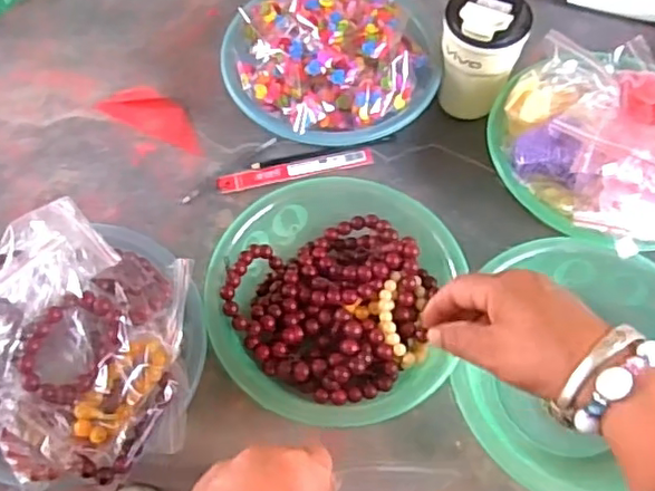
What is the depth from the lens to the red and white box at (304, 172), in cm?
73.3
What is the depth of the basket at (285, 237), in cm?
62.3
